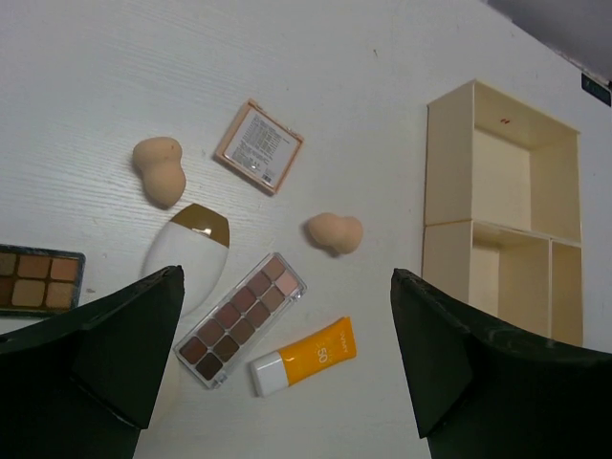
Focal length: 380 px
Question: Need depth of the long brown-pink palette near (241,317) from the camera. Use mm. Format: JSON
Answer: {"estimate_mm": 349}

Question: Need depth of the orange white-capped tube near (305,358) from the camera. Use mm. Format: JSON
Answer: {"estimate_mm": 359}

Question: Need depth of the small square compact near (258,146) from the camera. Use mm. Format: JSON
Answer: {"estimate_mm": 365}

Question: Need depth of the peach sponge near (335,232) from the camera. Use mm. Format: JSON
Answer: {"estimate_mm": 374}

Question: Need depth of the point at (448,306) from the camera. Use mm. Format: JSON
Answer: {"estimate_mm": 101}

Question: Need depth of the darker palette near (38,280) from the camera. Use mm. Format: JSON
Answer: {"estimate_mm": 279}

